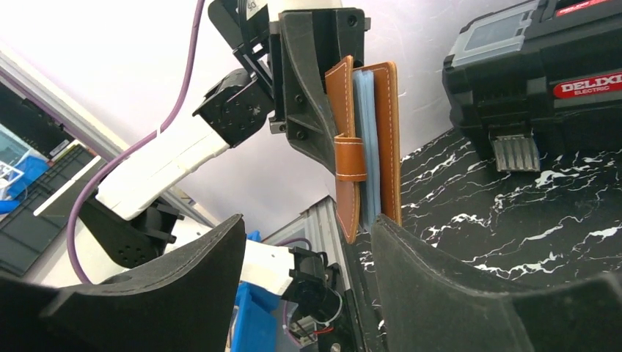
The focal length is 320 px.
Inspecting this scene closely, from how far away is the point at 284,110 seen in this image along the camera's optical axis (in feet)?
0.839

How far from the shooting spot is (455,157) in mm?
674

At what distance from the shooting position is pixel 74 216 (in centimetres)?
35.3

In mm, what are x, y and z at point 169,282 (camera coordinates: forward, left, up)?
(70, 32, -23)

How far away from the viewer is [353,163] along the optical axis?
16.0 cm

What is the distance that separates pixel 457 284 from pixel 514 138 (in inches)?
21.69

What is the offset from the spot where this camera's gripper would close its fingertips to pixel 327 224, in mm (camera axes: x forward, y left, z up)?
(632, -41, -92)

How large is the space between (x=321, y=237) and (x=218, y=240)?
2.206 ft

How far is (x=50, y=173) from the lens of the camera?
220.9 cm

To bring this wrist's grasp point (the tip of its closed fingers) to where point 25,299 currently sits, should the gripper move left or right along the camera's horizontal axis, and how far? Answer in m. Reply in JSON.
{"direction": "left", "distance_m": 0.033}

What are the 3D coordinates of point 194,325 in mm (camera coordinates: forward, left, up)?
(82, 30, -38)

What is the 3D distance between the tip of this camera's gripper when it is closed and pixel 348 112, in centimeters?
6.1

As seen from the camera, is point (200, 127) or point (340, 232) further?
point (340, 232)

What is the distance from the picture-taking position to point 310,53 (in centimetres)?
22.3

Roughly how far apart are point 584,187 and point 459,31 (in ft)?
1.191

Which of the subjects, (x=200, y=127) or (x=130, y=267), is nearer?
(x=200, y=127)

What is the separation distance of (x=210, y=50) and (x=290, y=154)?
28.0 centimetres

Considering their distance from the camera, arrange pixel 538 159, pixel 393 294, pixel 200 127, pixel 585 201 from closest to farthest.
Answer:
pixel 393 294 < pixel 200 127 < pixel 585 201 < pixel 538 159

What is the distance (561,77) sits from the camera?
1.408 ft

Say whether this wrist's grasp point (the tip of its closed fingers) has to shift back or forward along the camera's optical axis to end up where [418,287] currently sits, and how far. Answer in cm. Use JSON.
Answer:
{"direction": "back", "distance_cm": 6.7}

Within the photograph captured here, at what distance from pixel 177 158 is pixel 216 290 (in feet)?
0.990

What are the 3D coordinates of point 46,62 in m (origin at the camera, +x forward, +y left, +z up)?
(0.581, 0.489, 0.215)

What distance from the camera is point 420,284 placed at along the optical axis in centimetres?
8.0

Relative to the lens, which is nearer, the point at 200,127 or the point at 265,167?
the point at 200,127

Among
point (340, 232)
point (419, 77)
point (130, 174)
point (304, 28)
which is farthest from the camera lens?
point (340, 232)

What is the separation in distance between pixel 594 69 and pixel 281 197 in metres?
0.643

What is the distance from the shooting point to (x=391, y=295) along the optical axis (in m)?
0.109
